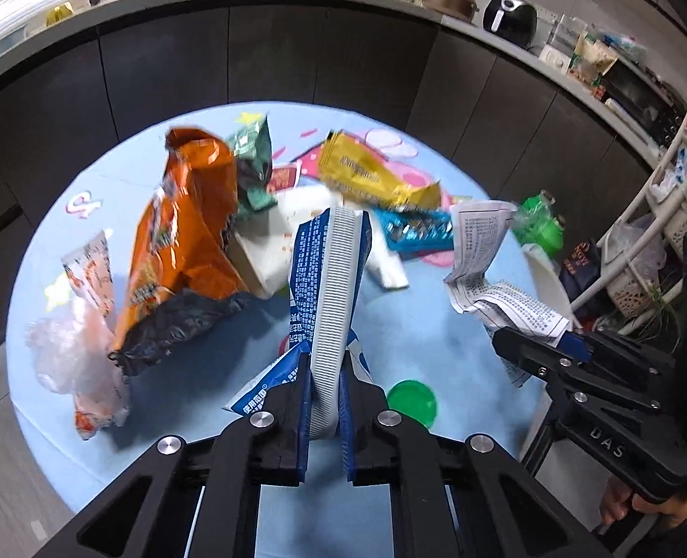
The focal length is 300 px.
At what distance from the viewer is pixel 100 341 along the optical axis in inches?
4.01

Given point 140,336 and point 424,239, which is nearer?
point 140,336

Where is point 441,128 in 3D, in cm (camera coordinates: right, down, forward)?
(50.8, -77.0, 133.3)

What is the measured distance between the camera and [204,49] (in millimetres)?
537

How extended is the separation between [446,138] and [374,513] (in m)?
1.567

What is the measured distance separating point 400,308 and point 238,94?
32.73 inches

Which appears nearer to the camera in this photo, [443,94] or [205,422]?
[205,422]

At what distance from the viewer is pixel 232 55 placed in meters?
0.604

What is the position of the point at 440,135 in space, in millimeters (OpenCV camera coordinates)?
(505, -741, 1360)

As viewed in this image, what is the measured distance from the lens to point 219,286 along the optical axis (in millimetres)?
123

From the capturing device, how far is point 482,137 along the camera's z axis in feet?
3.910

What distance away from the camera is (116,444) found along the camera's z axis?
125 millimetres

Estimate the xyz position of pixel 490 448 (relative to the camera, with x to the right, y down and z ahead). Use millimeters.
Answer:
(38, 42, 60)

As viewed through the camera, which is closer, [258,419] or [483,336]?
[258,419]

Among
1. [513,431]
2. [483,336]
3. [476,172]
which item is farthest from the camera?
[476,172]

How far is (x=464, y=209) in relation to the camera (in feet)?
0.517

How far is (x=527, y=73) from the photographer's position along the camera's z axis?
84.0cm

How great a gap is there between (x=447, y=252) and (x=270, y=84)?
82.8 centimetres

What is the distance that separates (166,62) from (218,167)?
69.4cm

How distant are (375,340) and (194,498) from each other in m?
0.167

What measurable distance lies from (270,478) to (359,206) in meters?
0.235

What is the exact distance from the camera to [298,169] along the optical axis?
27.8 cm

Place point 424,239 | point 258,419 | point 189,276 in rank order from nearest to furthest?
point 258,419 < point 189,276 < point 424,239
